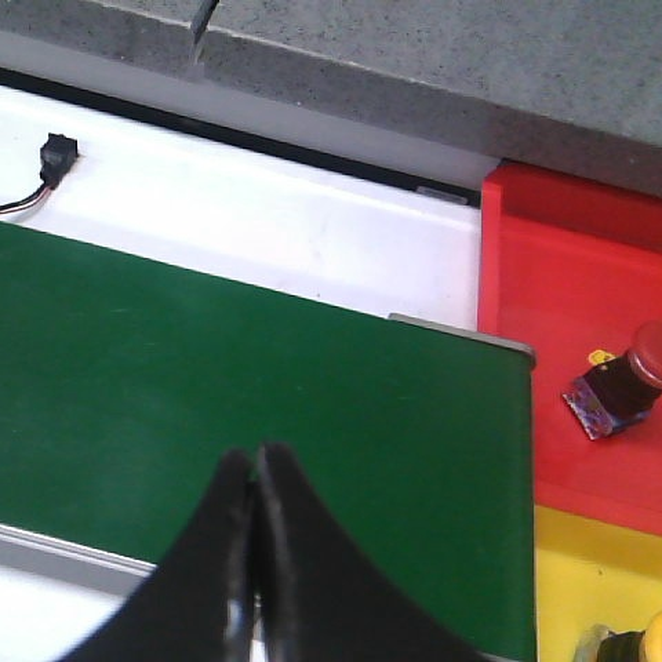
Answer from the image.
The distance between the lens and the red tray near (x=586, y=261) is 48.8 cm.
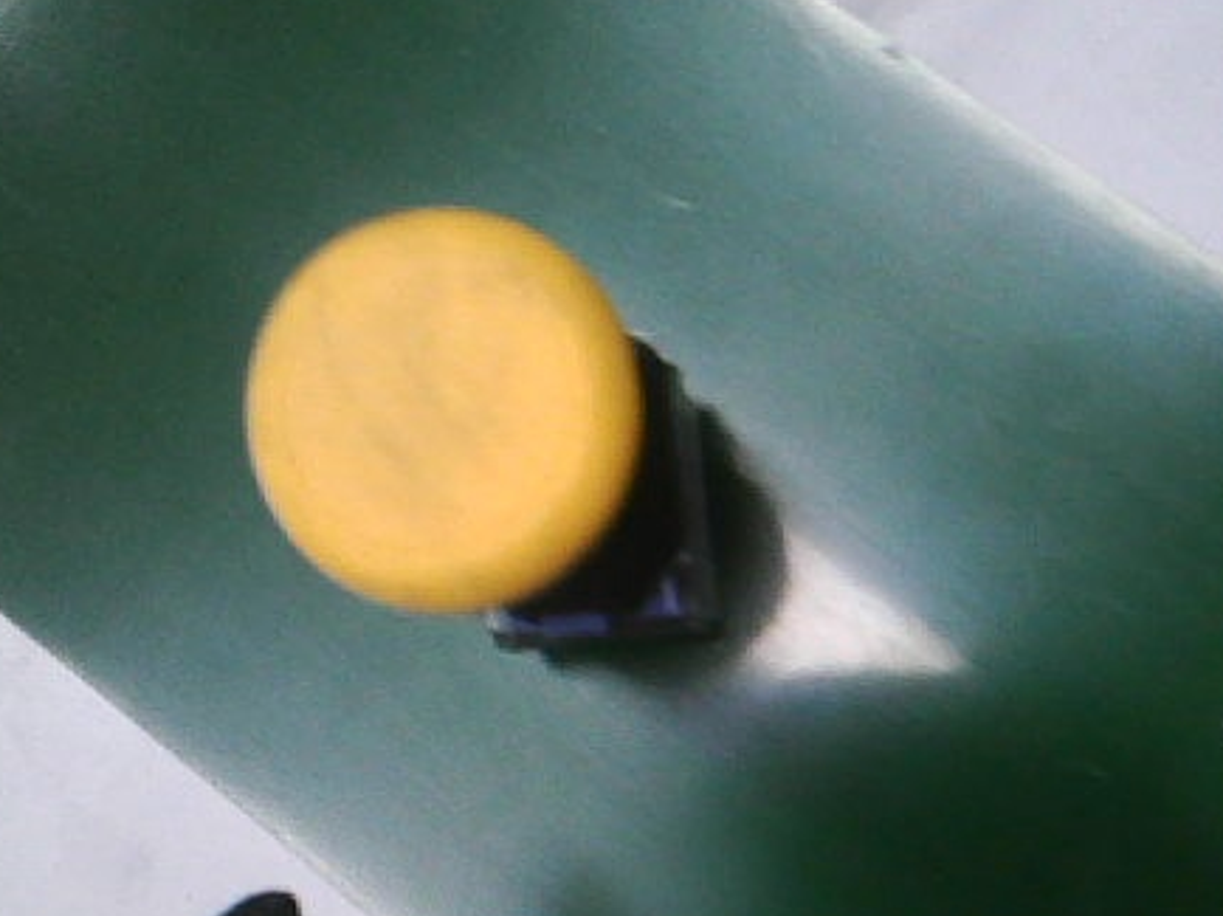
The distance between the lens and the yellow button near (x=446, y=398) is 12.9 cm.
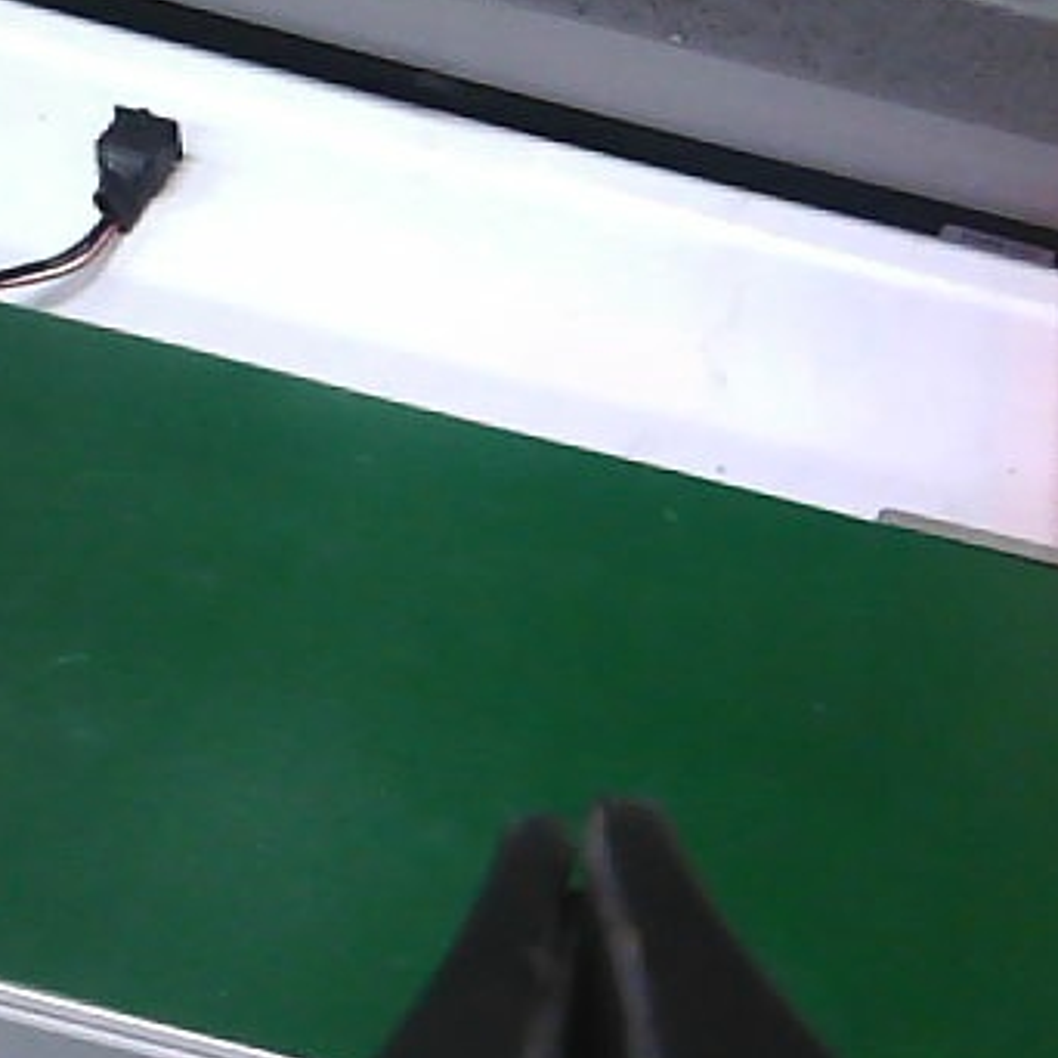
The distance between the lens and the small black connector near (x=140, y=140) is 47.2 cm.
